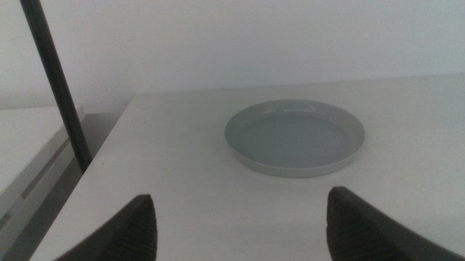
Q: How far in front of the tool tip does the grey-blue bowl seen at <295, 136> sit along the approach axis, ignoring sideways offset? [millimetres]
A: Approximately 325 millimetres.
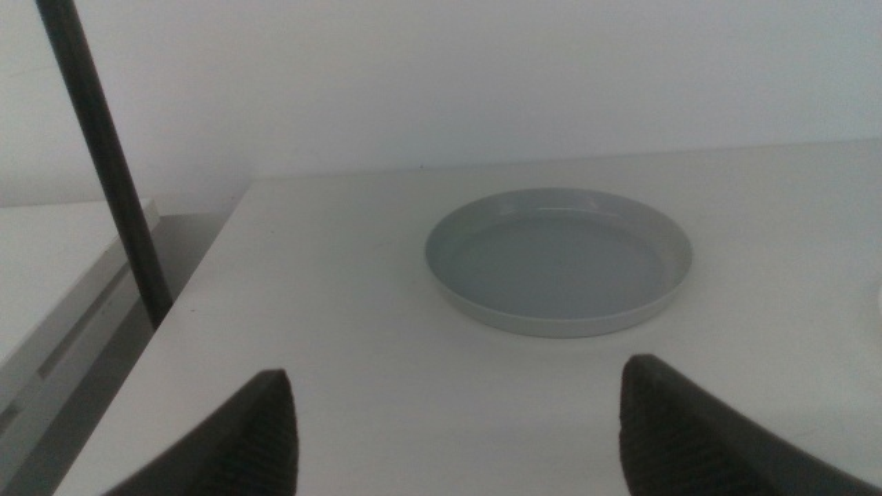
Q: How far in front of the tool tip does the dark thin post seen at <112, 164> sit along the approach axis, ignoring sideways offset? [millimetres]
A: Approximately 294 millimetres.
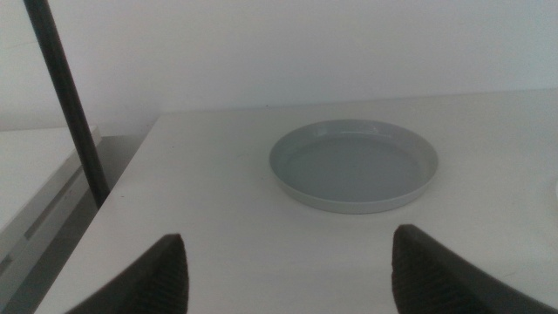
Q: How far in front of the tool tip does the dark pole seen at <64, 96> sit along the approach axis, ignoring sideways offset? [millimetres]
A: Approximately 292 millimetres.
